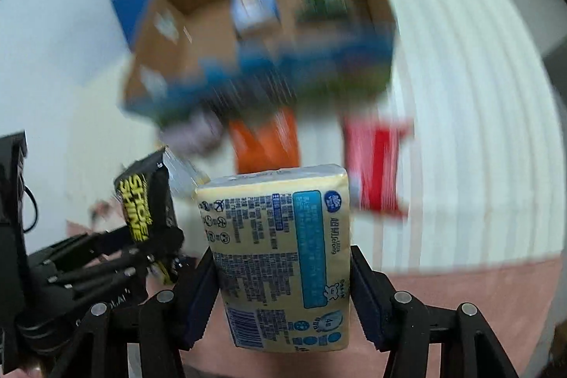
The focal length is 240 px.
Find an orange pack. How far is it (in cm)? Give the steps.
Position in the image: (266, 144)
Endpoints: (232, 145), (297, 136)
Size in pixels = √((297 - 232)² + (145 - 136)²) = 66 px
True size ≈ 8.7 cm
Distance = focal length · true size / size in pixels = 240 · 8.7 / 66 = 31.6 cm
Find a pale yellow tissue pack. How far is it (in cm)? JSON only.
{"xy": [280, 257], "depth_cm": 9.1}
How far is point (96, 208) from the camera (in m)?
0.476
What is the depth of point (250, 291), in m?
0.096
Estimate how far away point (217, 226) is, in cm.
9.3
